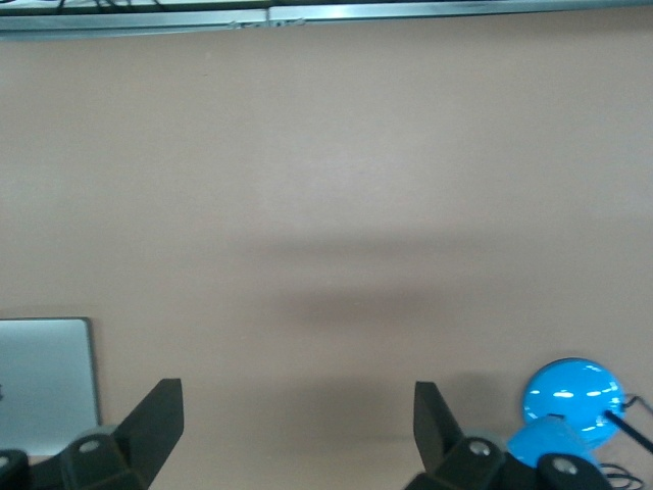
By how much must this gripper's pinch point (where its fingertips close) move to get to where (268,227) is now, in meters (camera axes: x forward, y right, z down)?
(0.386, -0.073, -0.087)

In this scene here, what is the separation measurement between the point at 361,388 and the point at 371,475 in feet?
0.454

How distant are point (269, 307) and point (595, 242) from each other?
18.08 inches

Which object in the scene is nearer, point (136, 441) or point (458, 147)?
point (136, 441)

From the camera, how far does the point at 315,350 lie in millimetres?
568

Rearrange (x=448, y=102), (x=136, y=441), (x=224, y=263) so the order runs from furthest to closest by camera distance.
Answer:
1. (x=224, y=263)
2. (x=448, y=102)
3. (x=136, y=441)

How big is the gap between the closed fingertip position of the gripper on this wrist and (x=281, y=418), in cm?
46.5

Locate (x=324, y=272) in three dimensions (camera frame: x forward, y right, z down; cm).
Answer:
(55.5, -0.6, 3.6)

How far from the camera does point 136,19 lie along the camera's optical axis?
519 millimetres

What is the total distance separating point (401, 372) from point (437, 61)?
428 mm

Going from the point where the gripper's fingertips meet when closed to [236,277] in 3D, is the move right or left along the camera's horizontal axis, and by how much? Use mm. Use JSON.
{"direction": "left", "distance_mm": 121}

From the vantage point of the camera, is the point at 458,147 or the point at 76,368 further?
the point at 76,368

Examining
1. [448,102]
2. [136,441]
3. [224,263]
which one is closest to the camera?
[136,441]

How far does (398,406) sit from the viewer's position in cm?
57.3

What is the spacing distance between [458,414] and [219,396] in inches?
13.81

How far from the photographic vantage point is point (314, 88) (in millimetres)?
527

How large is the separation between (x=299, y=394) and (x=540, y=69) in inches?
21.83

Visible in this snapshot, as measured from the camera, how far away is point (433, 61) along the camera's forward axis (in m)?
0.517

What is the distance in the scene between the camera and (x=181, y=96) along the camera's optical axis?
534 millimetres

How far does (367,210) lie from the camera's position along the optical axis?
543 mm

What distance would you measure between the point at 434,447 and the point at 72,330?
607mm

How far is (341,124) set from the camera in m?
0.531

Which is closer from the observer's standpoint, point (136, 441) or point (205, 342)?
point (136, 441)

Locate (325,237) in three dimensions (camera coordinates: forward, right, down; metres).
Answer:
(0.549, -0.004, -0.013)

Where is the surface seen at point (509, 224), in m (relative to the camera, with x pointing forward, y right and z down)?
(0.537, 0.247, -0.031)

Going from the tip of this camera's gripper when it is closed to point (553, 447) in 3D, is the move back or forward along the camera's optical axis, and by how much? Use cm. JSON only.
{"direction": "forward", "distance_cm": 18.5}

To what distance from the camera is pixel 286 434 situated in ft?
1.918
